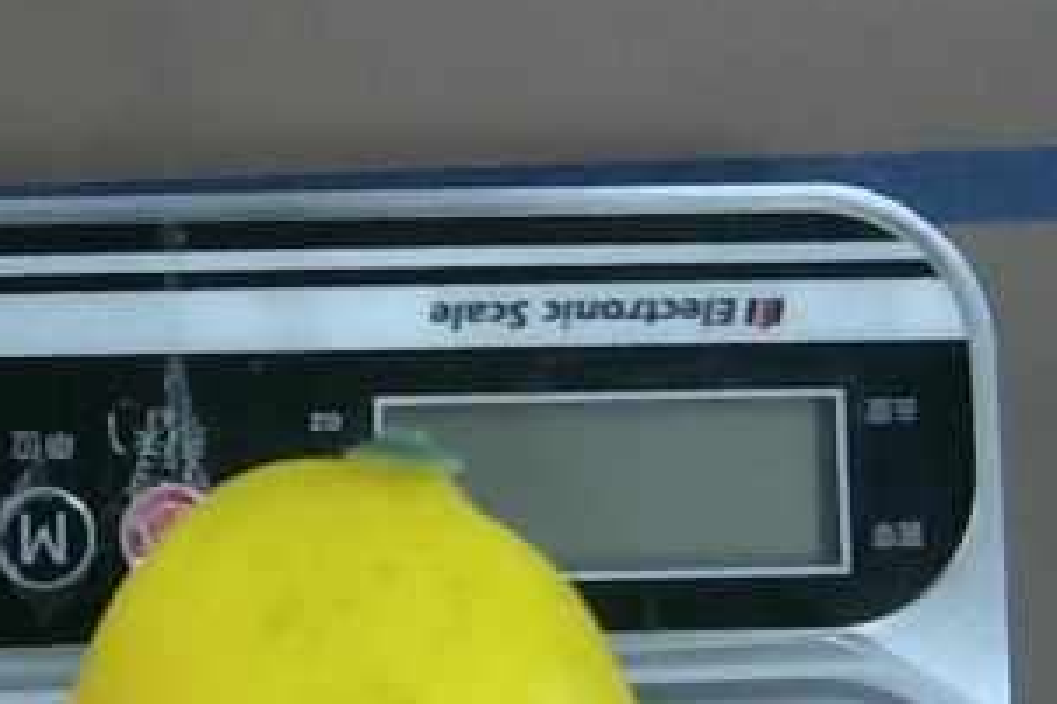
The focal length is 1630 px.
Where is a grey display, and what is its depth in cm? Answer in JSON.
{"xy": [603, 481], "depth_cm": 18.3}
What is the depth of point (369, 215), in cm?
18.5
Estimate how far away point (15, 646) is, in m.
0.180
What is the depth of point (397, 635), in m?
0.130
